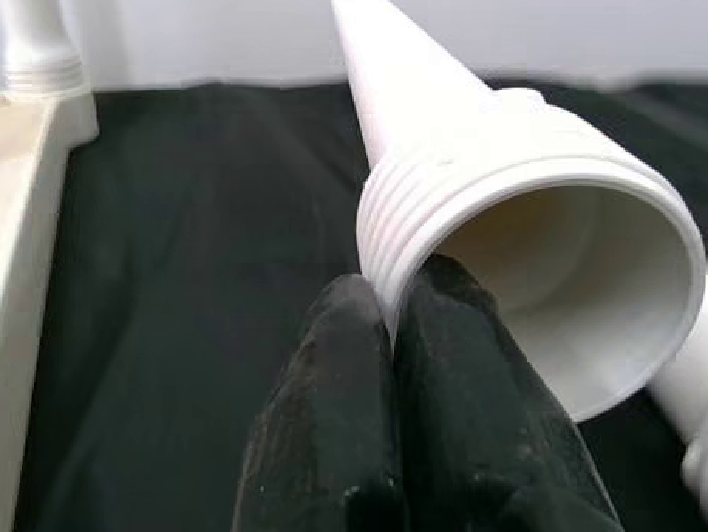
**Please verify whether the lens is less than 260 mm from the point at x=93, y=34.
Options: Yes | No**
No

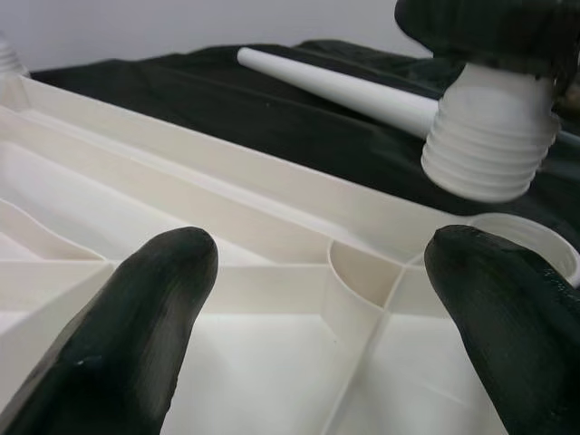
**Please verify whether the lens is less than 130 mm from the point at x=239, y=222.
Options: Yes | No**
No

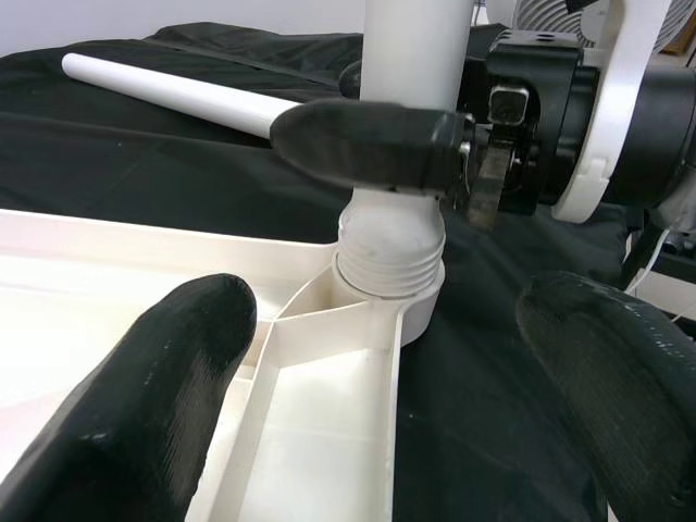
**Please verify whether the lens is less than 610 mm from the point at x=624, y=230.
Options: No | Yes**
Yes

